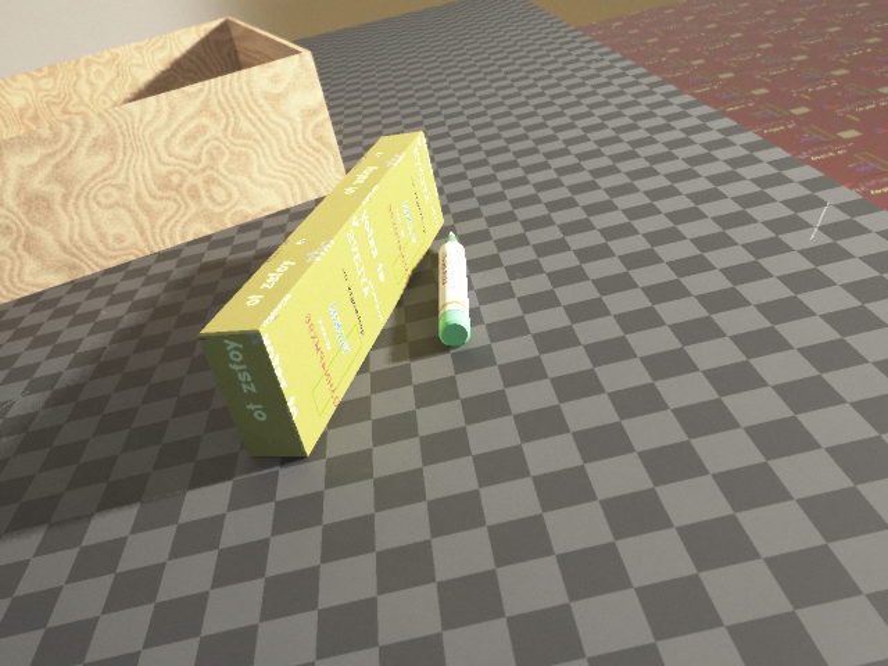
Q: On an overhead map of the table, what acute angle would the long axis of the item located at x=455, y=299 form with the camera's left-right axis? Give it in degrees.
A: 90 deg
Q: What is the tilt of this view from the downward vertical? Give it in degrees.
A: 61 deg
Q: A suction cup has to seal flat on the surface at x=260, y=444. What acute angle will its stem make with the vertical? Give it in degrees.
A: 90 deg
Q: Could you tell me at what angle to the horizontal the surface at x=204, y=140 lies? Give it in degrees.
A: 90 deg
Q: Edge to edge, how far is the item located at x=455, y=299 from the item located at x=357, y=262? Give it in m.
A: 0.012 m
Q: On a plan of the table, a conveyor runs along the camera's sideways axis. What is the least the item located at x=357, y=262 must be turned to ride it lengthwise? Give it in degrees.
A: 76 deg
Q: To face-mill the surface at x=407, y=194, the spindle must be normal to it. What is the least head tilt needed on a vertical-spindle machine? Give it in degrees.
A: 90 deg
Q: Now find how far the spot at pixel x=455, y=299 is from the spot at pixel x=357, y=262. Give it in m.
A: 0.042 m
